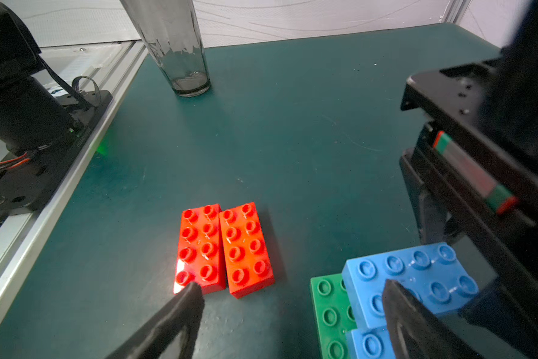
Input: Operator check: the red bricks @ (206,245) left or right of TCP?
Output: Left
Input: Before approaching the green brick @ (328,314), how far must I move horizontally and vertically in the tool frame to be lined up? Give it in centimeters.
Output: 2.9 cm right, 4.8 cm down
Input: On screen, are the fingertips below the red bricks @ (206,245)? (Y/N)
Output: Y
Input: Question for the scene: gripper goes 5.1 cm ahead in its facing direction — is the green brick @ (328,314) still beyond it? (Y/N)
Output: N
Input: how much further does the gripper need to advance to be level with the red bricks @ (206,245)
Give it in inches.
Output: Approximately 2.4 in
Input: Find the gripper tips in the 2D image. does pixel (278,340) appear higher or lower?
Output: Lower
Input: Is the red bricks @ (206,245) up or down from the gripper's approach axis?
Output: Down
